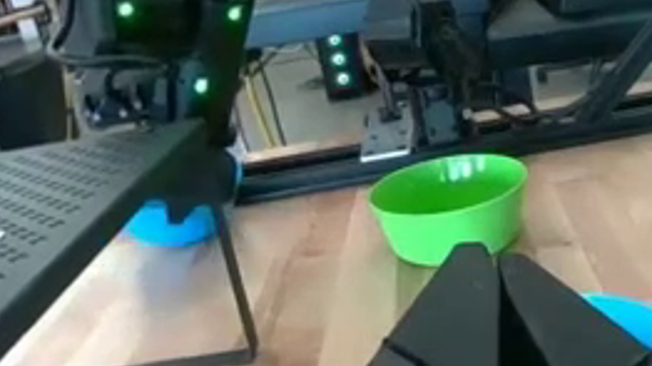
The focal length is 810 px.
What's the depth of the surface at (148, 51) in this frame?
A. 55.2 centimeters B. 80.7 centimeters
A. 55.2 centimeters
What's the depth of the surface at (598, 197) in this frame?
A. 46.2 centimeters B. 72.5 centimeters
B. 72.5 centimeters
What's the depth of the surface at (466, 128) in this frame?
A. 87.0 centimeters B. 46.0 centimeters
A. 87.0 centimeters
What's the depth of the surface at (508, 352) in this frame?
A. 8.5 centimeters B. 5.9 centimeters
A. 8.5 centimeters
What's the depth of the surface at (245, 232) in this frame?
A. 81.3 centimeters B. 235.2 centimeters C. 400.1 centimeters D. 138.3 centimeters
A. 81.3 centimeters
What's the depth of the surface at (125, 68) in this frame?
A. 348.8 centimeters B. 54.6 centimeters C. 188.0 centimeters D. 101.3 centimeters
B. 54.6 centimeters
